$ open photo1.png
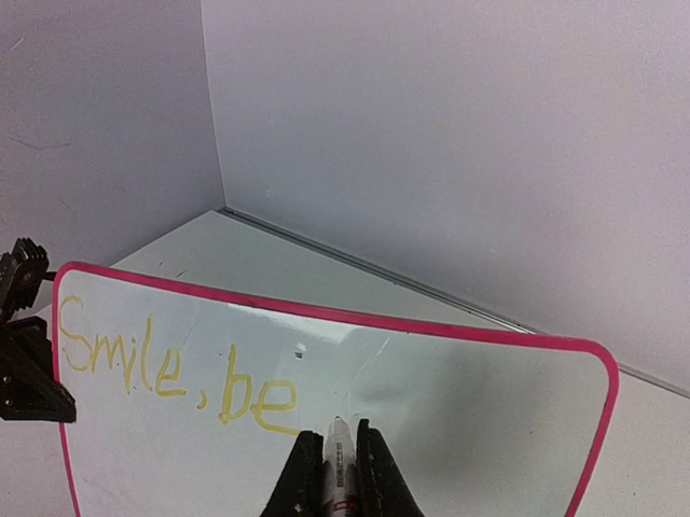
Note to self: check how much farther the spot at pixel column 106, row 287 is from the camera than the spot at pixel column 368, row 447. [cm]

~11.8 cm.

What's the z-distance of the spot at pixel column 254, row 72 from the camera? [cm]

~64.2 cm.

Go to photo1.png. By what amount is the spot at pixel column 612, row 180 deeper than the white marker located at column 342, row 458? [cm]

~28.2 cm.

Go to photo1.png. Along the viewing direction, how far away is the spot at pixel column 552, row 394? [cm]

~14.6 cm.

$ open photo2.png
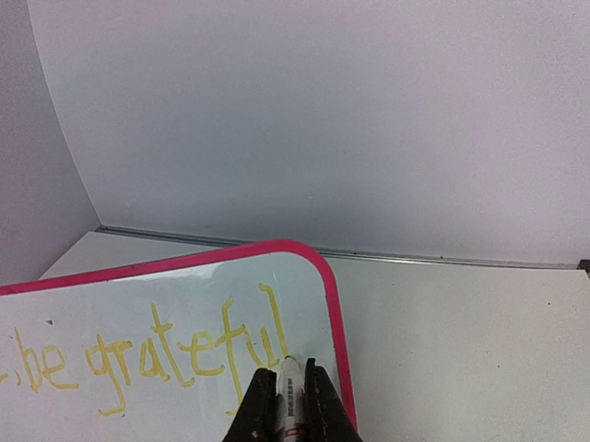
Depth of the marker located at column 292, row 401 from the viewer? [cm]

~7.4 cm.

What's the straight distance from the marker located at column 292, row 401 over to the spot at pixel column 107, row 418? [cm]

~15.9 cm.

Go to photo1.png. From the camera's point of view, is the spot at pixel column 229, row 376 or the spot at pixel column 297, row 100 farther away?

The spot at pixel column 297, row 100.

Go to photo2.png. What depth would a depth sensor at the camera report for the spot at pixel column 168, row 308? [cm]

~15.2 cm.

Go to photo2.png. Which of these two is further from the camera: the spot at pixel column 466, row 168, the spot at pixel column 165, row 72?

The spot at pixel column 165, row 72.

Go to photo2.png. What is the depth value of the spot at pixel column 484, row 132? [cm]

~36.3 cm.

